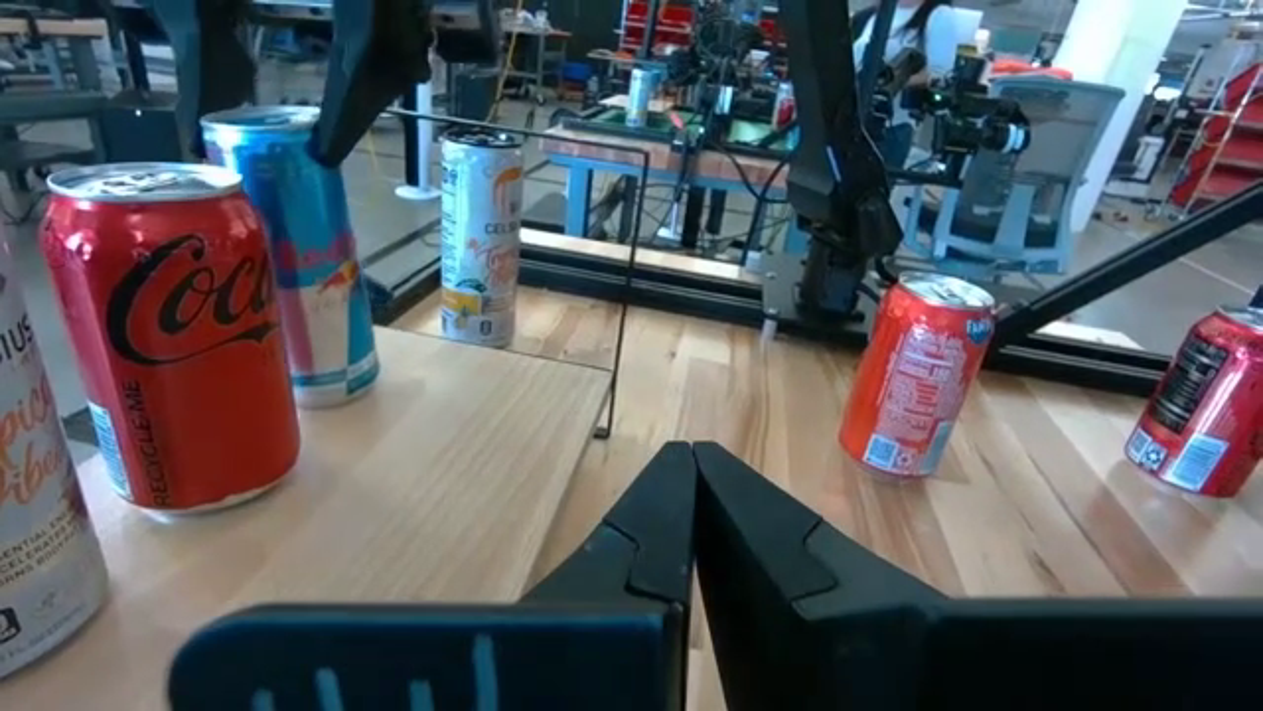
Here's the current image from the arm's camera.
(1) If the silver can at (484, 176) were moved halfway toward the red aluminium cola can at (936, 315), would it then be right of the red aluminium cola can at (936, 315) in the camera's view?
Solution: no
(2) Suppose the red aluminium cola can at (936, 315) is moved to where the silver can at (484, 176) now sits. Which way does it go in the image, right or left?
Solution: left
